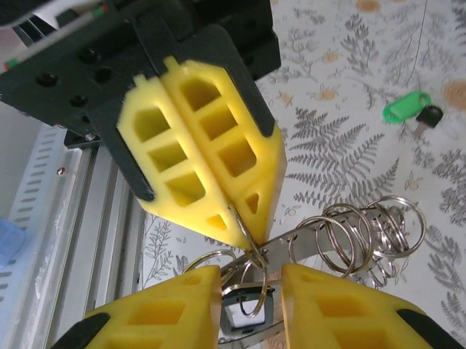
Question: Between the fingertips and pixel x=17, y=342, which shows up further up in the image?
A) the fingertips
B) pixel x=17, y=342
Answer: A

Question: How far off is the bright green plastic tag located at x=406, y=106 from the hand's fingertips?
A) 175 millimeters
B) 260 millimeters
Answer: B

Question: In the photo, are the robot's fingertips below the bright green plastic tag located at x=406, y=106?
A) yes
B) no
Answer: A

